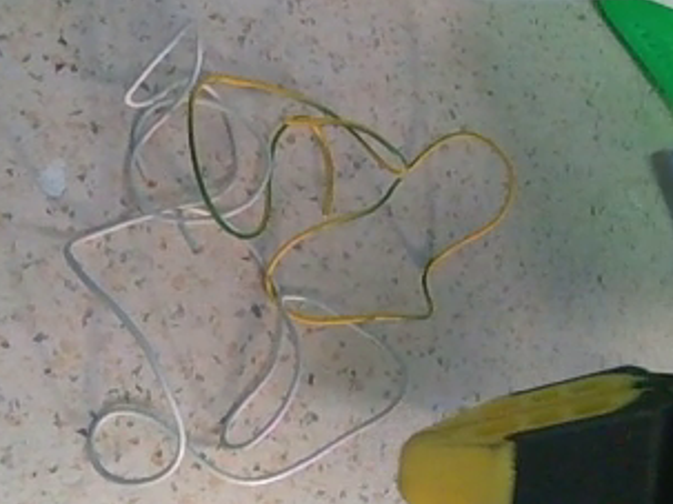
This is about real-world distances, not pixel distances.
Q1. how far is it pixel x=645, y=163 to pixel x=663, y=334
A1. I'd say 3.4 in.

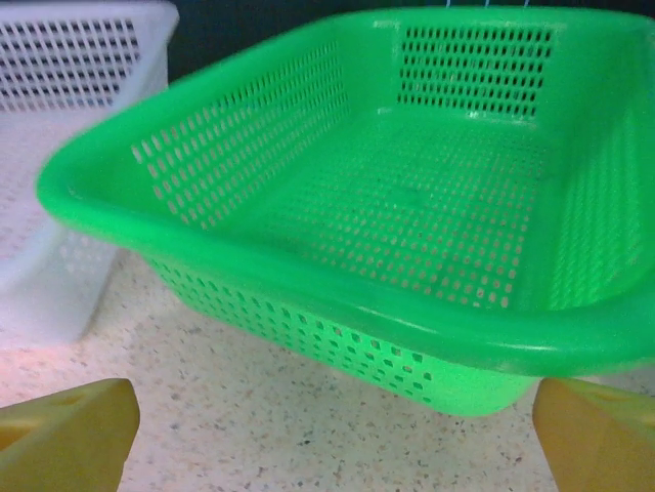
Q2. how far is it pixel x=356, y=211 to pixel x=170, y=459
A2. I'd say 8.0 in.

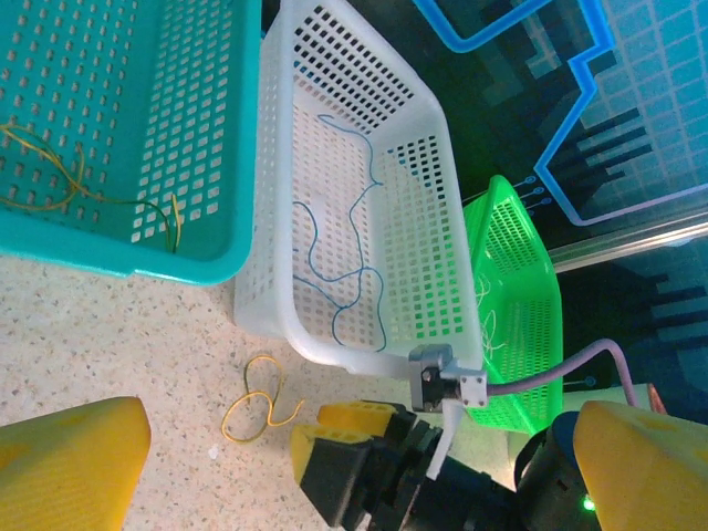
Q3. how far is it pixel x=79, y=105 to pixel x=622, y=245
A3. I'd say 34.9 in.

